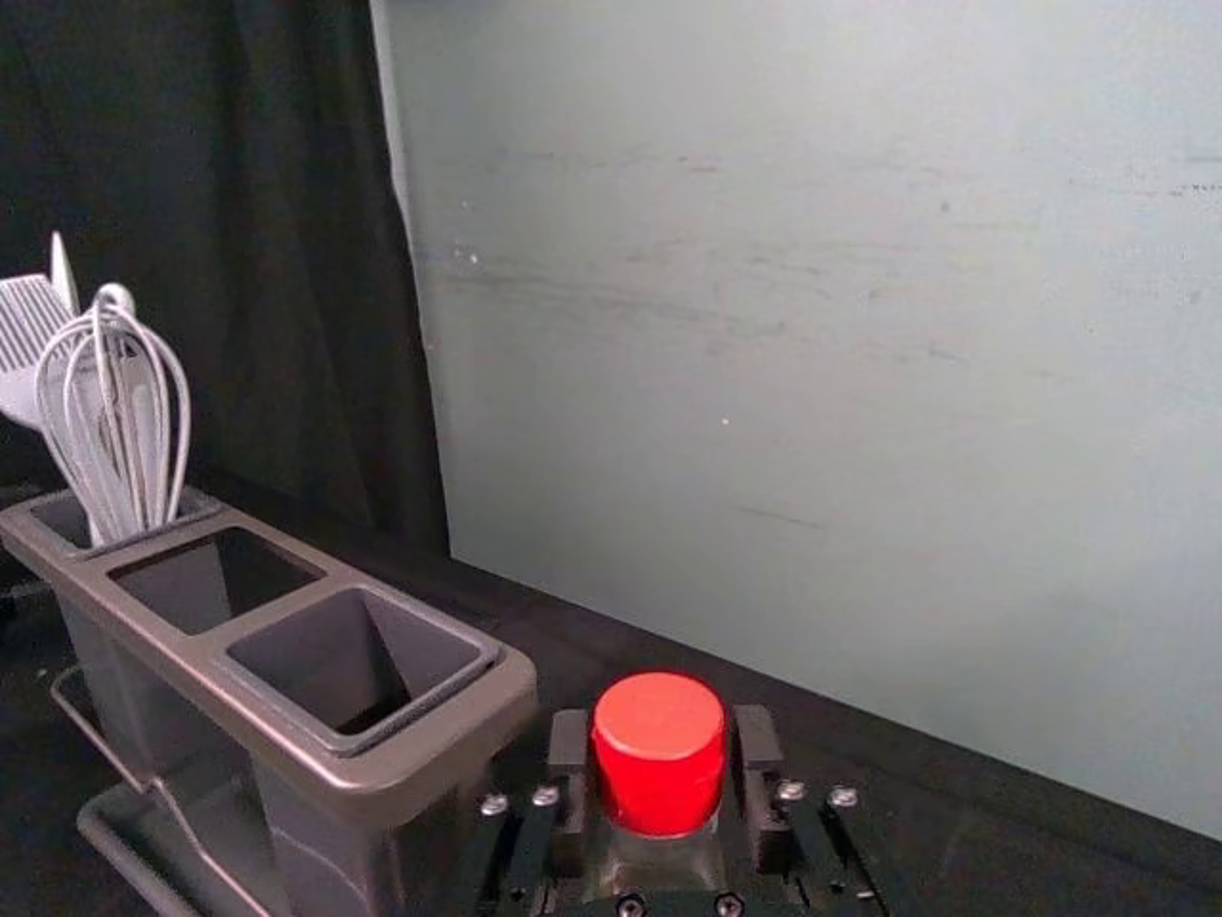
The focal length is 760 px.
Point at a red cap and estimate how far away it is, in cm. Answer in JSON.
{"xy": [659, 725], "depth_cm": 15.0}
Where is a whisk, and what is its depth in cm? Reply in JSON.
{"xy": [111, 381], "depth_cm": 26.1}
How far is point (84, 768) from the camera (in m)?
0.379
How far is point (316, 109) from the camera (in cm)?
81.9
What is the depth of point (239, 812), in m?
0.344
